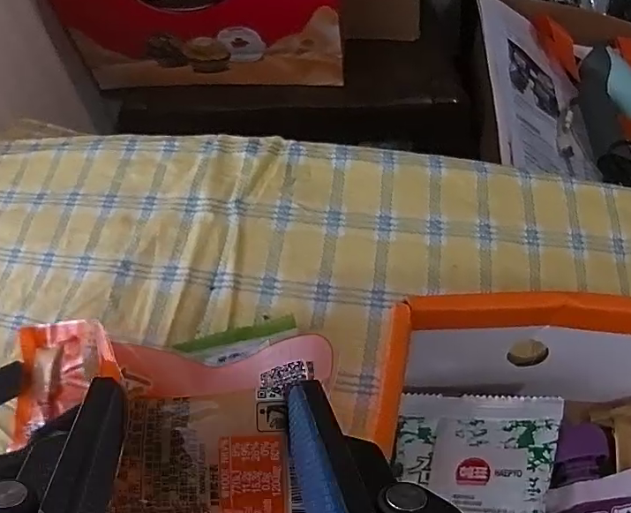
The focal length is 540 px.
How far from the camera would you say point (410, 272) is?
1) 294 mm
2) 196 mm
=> 1
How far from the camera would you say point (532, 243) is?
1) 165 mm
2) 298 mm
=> 2
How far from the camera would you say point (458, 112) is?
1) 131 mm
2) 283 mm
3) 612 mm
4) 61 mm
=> 3
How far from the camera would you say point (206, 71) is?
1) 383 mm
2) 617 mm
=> 2
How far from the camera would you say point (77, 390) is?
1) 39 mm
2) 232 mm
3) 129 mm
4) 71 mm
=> 2
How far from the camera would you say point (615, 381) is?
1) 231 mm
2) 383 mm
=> 1
